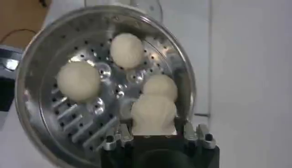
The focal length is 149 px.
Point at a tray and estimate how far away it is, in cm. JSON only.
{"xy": [107, 87], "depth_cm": 31.2}
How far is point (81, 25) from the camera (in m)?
0.29
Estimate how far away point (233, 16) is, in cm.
51.4
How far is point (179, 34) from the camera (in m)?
0.58
